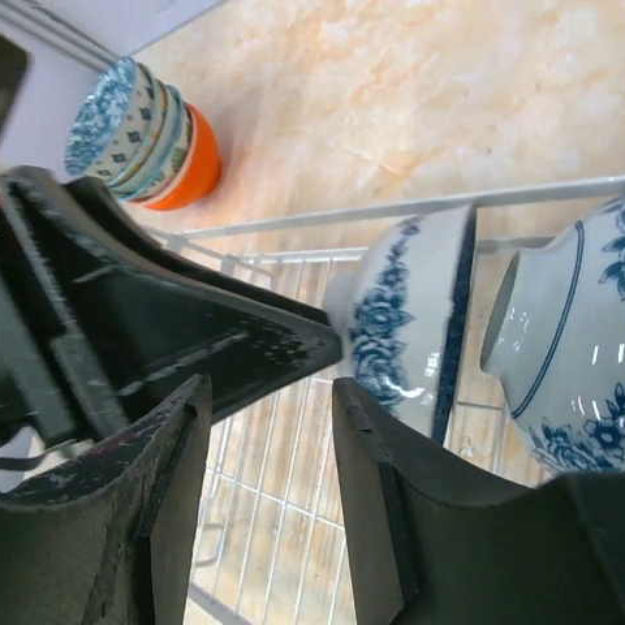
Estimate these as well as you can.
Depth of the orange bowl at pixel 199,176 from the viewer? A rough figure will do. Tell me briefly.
About 50 centimetres from the camera.
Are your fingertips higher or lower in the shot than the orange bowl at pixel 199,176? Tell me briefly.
The fingertips are lower in the shot.
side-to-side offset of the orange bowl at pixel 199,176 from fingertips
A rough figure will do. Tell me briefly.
8 centimetres to the left, approximately.
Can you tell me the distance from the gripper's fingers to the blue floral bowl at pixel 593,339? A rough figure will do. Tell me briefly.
The gap is 9 centimetres.
